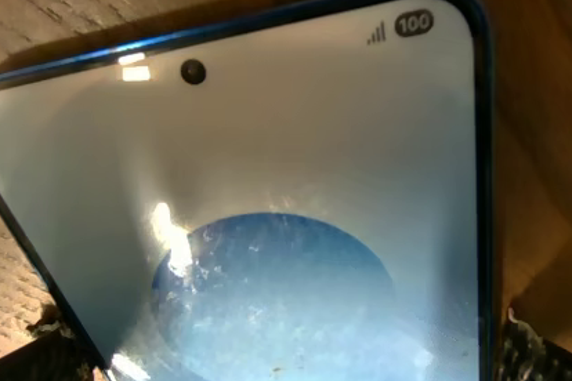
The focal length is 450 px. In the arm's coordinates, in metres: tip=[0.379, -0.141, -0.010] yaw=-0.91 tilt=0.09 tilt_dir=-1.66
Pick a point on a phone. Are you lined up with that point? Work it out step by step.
Phone: pixel (231, 169)
Where the gripper would land: (290, 356)
Offset right in the picture: about -0.010 m
Offset up in the picture: about 0.046 m
Picture right, in the arm's axes = (cos(yaw), sin(yaw)) = (cos(-0.91), sin(-0.91)) = (0.614, -0.790)
Picture up, in the arm's axes = (-sin(yaw), cos(yaw)) = (0.790, 0.614)
Move = offset right * picture right + offset up * picture up = -0.010 * (0.614, -0.790) + 0.046 * (0.790, 0.614) = (0.030, 0.036) m
Target = tip + move = (0.379, -0.141) + (0.030, 0.036) = (0.409, -0.105) m
Length of the move = sqrt(0.030^2 + 0.036^2) = 0.047 m
Lined up (within 0.02 m)? 0.047 >= 0.02, so no
